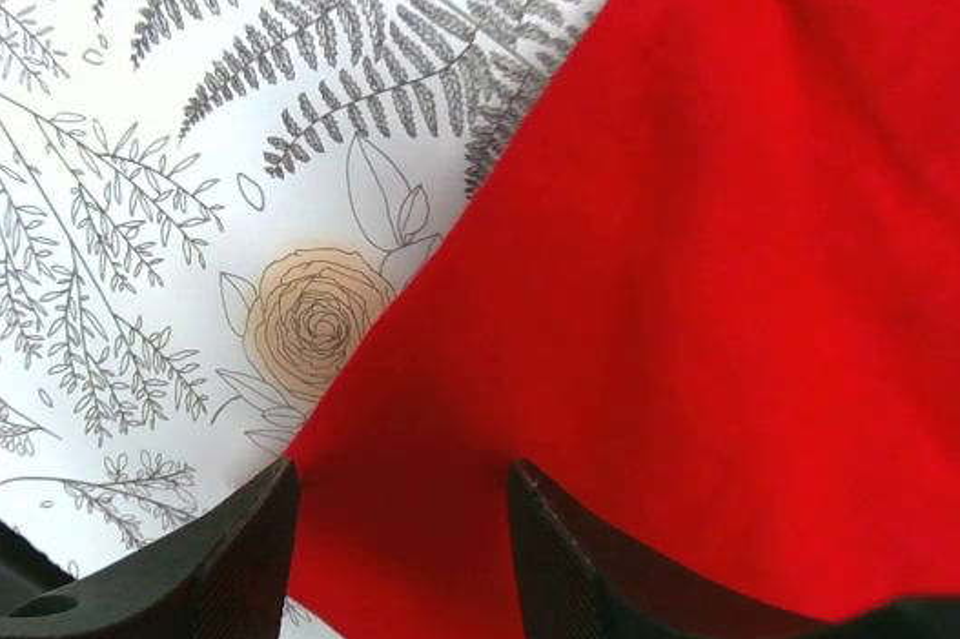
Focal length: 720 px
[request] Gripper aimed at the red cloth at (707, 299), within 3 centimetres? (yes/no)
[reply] no
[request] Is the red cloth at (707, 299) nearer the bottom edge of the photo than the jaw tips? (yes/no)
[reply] No.
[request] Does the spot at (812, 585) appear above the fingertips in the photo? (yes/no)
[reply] No.
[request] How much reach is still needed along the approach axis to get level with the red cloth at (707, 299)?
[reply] 1.0 inches ahead.
